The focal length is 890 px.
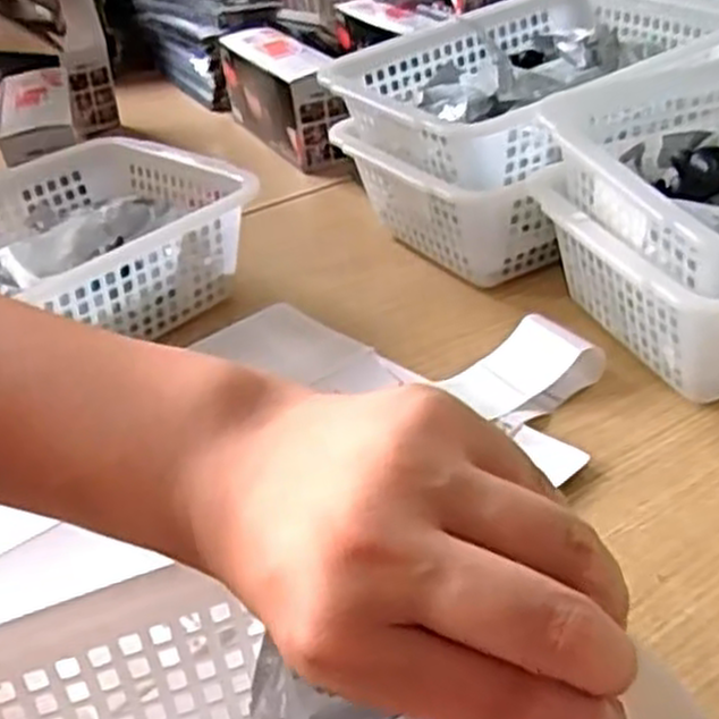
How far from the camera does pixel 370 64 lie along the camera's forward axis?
707 millimetres

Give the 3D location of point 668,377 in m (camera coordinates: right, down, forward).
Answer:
(0.182, 0.011, 0.518)

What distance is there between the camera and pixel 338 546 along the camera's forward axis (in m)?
0.224

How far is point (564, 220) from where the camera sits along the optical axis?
1.755 ft

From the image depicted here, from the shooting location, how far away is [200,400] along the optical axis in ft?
0.993

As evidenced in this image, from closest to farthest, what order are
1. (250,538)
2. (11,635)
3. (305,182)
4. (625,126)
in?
(250,538), (11,635), (625,126), (305,182)

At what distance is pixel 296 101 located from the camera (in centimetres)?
86.0

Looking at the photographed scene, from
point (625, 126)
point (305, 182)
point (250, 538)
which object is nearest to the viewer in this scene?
point (250, 538)

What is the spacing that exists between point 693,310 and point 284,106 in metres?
0.549

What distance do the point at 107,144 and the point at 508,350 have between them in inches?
15.30

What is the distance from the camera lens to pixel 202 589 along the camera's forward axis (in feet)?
1.058

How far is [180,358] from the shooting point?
0.315 m

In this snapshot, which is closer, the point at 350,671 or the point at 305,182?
the point at 350,671

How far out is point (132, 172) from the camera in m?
0.737

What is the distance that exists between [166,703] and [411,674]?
0.147 m

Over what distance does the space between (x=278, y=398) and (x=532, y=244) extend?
0.389 m

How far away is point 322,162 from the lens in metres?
0.886

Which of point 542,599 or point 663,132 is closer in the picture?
point 542,599

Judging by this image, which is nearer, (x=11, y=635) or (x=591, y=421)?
(x=11, y=635)

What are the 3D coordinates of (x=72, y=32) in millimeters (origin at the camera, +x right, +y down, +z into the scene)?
(-318, -361, 1013)

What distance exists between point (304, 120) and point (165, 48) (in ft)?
1.295

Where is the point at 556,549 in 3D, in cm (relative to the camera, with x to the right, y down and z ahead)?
(5.2, 5.0, 23.1)

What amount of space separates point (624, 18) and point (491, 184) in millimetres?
258
